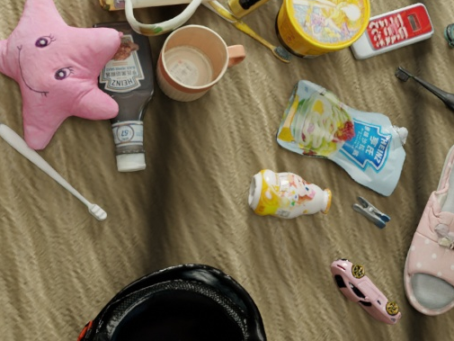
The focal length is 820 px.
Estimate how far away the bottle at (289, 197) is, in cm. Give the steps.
Opposite edges: (249, 189), (331, 199)
Actual size parallel to the image plane ~ 11.3 cm
Apparent size = sqrt((331 - 249)**2 + (199 - 189)**2) = 83 px
Distance = focal length * actual size / apparent size = 820 * 11.3 / 83 = 111.6 cm
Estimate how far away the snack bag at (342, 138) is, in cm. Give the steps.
Opposite edges: (286, 108), (403, 163)
Actual size parallel to the image plane ~ 18.5 cm
Apparent size = sqrt((403 - 286)**2 + (163 - 108)**2) = 129 px
Distance = focal length * actual size / apparent size = 820 * 18.5 / 129 = 117.6 cm
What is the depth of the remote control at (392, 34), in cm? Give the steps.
Opposite edges: (350, 47), (431, 21)
Actual size parallel to the image plane ~ 12.6 cm
Apparent size = sqrt((431 - 350)**2 + (47 - 21)**2) = 85 px
Distance = focal length * actual size / apparent size = 820 * 12.6 / 85 = 121.6 cm
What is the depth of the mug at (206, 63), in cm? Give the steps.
Opposite edges: (160, 88), (219, 35)
Actual size parallel to the image plane ~ 10.5 cm
Apparent size = sqrt((219 - 160)**2 + (88 - 35)**2) = 79 px
Distance = focal length * actual size / apparent size = 820 * 10.5 / 79 = 109.0 cm
